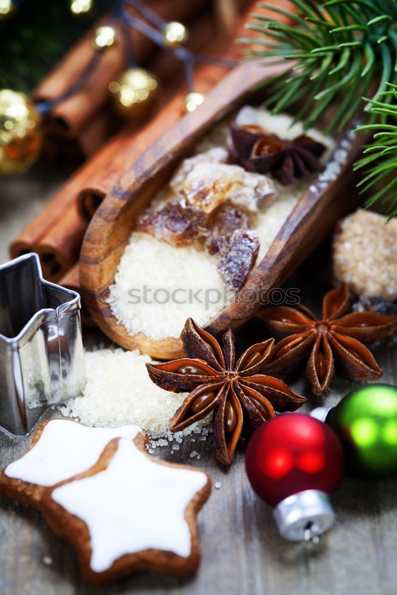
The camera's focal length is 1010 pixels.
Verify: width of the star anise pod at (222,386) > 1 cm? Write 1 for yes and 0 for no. 1
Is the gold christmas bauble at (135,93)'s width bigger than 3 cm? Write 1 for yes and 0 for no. 0
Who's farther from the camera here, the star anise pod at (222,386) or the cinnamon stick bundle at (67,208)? the cinnamon stick bundle
